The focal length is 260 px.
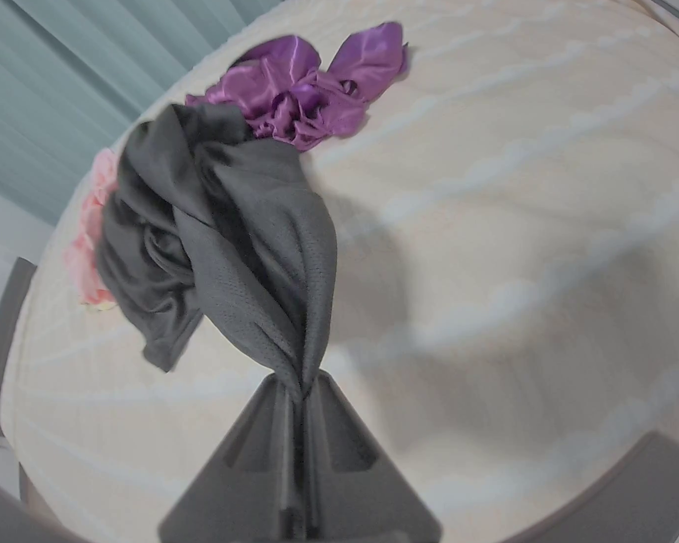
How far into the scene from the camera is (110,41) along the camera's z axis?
2.100 feet

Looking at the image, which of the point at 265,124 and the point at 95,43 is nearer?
the point at 265,124

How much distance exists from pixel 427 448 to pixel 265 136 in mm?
250

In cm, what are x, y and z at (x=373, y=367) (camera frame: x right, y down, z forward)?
(1.8, 4.9, 13.1)

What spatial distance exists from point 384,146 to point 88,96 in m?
1.842

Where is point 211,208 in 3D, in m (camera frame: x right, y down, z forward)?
(-0.078, -0.038, 0.140)

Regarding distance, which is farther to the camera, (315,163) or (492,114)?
(315,163)

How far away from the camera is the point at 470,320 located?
0.121 meters

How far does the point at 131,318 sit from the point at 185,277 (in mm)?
99

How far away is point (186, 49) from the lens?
853 millimetres

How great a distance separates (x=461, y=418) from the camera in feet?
0.350

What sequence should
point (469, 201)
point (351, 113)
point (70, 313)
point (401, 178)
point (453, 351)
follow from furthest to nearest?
point (70, 313), point (351, 113), point (401, 178), point (469, 201), point (453, 351)

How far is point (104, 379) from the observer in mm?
210

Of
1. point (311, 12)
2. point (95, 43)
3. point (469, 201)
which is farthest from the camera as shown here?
point (95, 43)

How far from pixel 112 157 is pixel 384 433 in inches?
16.24

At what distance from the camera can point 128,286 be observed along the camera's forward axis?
0.184 meters

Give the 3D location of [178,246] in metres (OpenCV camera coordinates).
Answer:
(-0.121, -0.017, 0.169)

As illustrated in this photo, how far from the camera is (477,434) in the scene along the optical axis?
10.1 centimetres

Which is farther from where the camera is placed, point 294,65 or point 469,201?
point 294,65

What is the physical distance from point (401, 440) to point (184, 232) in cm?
15.9

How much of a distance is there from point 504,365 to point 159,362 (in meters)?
0.234

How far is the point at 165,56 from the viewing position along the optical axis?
839mm

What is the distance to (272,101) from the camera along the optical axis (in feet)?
0.650
